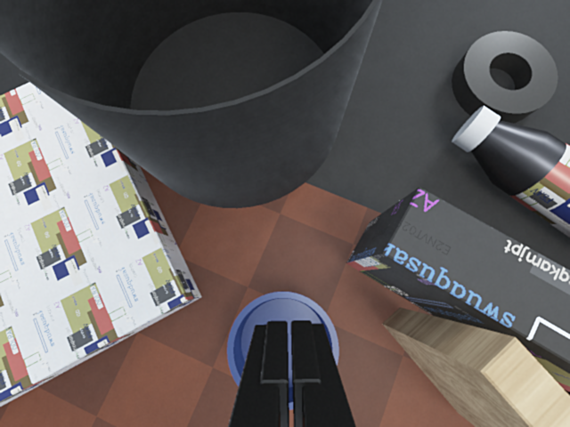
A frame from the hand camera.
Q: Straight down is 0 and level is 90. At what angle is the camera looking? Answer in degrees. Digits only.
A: 11
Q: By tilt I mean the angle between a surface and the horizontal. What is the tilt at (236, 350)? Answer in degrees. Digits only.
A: 84
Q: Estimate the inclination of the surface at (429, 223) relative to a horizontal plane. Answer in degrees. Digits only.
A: 0
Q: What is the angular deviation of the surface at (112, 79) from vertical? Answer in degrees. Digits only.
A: 0
